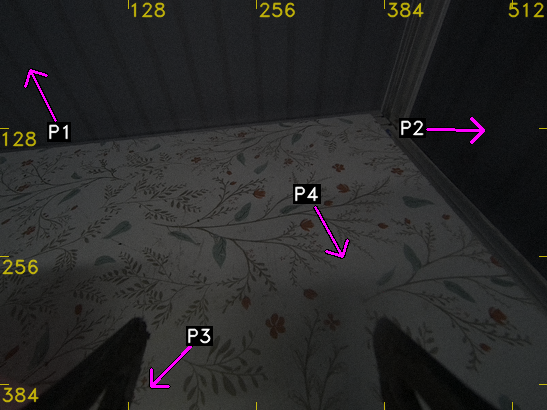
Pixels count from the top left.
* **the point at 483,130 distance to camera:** 0.302 m
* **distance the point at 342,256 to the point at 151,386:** 0.186 m
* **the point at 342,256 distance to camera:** 0.232 m
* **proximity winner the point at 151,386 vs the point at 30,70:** the point at 151,386
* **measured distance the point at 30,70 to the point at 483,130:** 0.681 m
